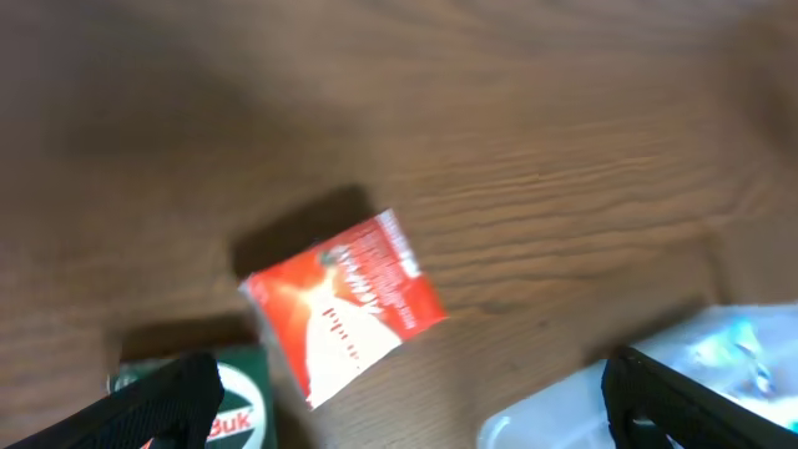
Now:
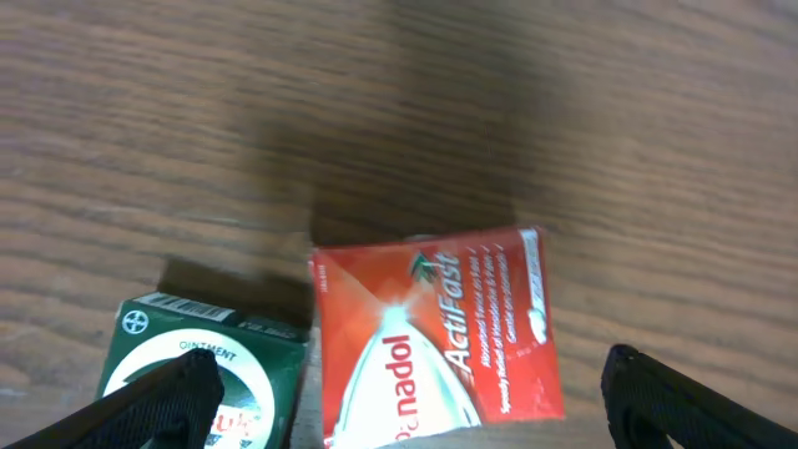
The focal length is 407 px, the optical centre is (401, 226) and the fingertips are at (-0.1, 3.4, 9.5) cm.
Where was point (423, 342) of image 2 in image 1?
[345, 306]
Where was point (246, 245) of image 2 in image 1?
[183, 300]
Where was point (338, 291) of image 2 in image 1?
[277, 296]
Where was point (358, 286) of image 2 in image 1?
[289, 287]
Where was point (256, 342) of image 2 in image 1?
[230, 355]
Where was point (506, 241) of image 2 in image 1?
[372, 223]
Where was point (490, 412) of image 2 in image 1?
[404, 332]
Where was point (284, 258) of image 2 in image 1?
[218, 299]
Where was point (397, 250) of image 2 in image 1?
[304, 255]
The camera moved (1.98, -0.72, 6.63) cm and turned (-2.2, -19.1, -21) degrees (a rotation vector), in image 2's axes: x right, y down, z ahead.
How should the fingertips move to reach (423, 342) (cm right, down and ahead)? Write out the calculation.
In image 1: (345, 306)
Lens distortion: small
With the camera's turn undone = (345, 306) rotated by (2.2, 19.1, 21) degrees = (457, 290)
Shift in y = 290 − 342 = -52 px
Pixels from centre = 290 − 226 = 64 px
Depth = (focal length × move down − pixels from centre × move ahead) ÷ shift = (407 × (-0.72) − 64 × 6.63) ÷ (-52) = (-293.04 − 424.32) ÷ (-52) = -717.36 ÷ (-52) = 13.8 cm
Right of the camera = (x − centre x) × depth ÷ focal length = (423 − 401) × 13.8 ÷ 407 = 0.7 cm
Down from the camera = (y − centre y) × depth ÷ focal length = (342 − 226) × 13.8 ÷ 407 = 3.9 cm
From the fingertips = (right, down, depth) − fingertips = (0.7, 3.9, 13.8) − (-0.1, 3.4, 9.5) = (0.8, 0.5, 4.3) cm
Between the fingers? no
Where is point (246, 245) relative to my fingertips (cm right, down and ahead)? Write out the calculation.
In image 1: (183, 300)
Lens distortion: small
With the camera's turn undone = (183, 300) rotated by (2.2, 19.1, 21) degrees = (326, 226)
Shift in x = 326 − 246 = 80 px
Pixels from centre = 326 − 401 = -75 px
Depth = (focal length × move right − pixels from centre × move ahead) ÷ shift = (407 × 1.98 − (-75) × 6.63) ÷ 80 = (805.86 − (-497.25)) ÷ 80 = 1303.11 ÷ 80 = 16.3 cm
Right of the camera = (x − centre x) × depth ÷ focal length = (246 − 401) × 16.3 ÷ 407 = -6.2 cm
Down from the camera = (y − centre y) × depth ÷ focal length = (245 − 226) × 16.3 ÷ 407 = 0.8 cm
From the fingertips = (right, down, depth) − fingertips = (-6.2, 0.8, 16.3) − (-0.1, 3.4, 9.5) = (-6.1, -2.6, 6.8) cm
Between the fingers? no
